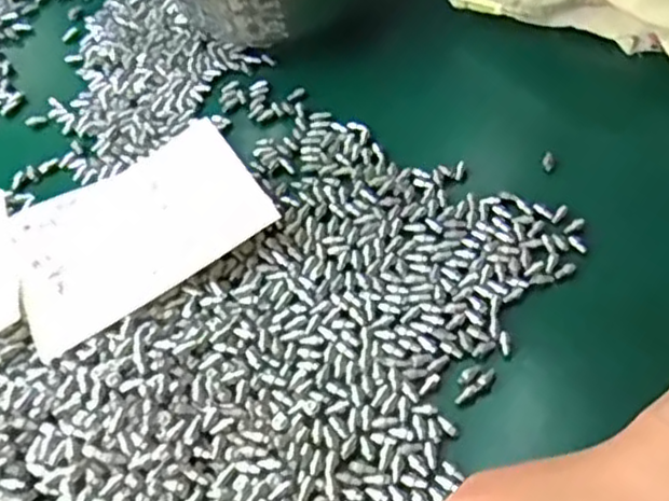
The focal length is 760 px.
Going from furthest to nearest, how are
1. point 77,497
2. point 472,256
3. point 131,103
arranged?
point 131,103, point 472,256, point 77,497

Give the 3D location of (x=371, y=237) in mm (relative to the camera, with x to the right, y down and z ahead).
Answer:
(18, -6, 346)

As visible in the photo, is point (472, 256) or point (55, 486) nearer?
point (55, 486)

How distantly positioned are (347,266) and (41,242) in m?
0.141

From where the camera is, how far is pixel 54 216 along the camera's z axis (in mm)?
378

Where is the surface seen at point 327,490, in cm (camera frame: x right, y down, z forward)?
(-0.2, 8.7, 28.0)

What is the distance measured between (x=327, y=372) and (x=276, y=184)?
10.6 centimetres

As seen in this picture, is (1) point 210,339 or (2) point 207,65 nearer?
(1) point 210,339

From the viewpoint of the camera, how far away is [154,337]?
1.064 ft

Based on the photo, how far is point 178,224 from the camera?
35.4 cm

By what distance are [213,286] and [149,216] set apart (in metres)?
0.049

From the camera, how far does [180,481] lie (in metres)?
0.289

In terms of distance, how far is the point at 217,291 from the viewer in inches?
13.38

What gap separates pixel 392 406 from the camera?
0.297m

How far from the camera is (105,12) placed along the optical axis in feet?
1.550

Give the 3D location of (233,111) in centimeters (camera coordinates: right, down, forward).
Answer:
(-5.2, -7.3, 41.2)

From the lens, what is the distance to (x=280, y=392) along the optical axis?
30.8 cm

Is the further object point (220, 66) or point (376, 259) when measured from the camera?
point (220, 66)

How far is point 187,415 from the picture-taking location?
30.3 cm

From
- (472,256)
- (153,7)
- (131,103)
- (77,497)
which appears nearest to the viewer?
(77,497)

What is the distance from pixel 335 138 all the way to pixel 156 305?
0.120 metres

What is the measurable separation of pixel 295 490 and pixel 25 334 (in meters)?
0.138

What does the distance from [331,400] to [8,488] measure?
0.120m
